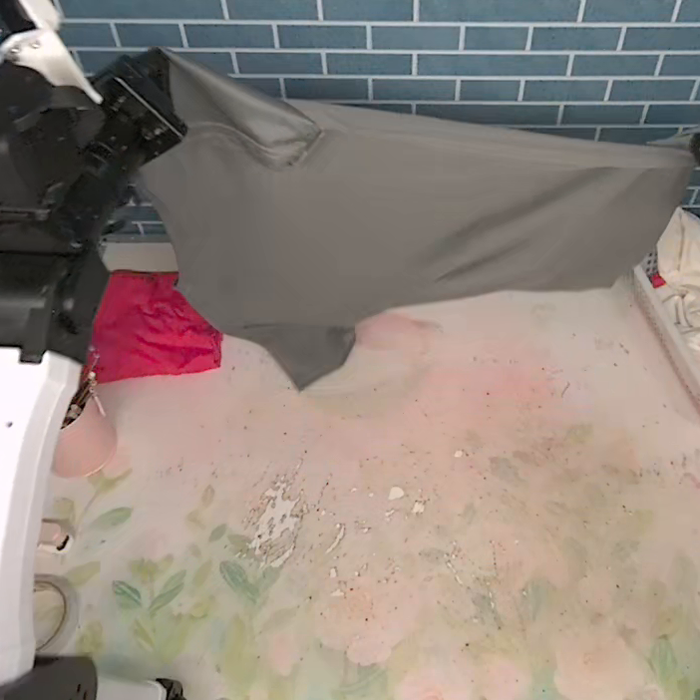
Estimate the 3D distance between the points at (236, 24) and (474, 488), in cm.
68.8
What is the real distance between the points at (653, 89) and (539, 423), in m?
0.51
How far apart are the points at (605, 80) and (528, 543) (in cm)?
63.7
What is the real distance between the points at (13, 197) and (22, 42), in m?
0.14
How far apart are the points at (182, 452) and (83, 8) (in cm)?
59.7
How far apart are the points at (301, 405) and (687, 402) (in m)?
0.55
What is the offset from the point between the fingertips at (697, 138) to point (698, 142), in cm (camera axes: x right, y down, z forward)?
-0.2, 0.5, -0.6
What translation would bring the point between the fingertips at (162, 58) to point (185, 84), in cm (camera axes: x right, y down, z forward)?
1.4, 1.6, 1.8
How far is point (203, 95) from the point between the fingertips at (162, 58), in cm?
4.3
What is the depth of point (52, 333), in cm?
43.1
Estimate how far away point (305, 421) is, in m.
1.02
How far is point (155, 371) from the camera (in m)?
1.04
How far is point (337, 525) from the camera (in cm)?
91.9
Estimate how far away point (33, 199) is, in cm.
43.3
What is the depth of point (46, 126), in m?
0.43
